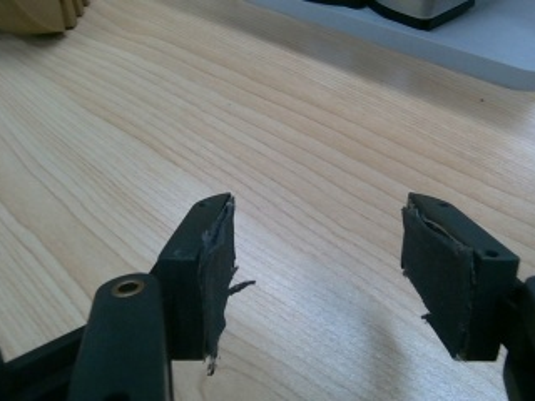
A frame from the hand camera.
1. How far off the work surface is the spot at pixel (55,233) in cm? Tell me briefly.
Its height is 0 centimetres.
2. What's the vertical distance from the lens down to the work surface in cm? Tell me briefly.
The camera is at 13 centimetres.
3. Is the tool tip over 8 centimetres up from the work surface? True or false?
False.
